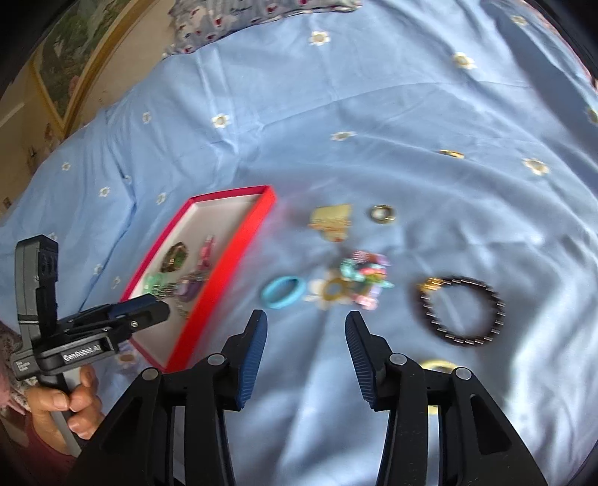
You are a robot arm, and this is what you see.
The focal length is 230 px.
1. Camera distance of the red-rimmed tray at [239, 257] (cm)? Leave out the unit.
27.9
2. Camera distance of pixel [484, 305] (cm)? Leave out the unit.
13.0
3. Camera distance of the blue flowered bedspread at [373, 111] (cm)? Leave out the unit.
36.3
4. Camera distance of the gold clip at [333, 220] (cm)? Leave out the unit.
22.4
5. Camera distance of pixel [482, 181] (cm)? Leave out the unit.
18.5
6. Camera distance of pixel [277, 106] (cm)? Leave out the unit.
45.4
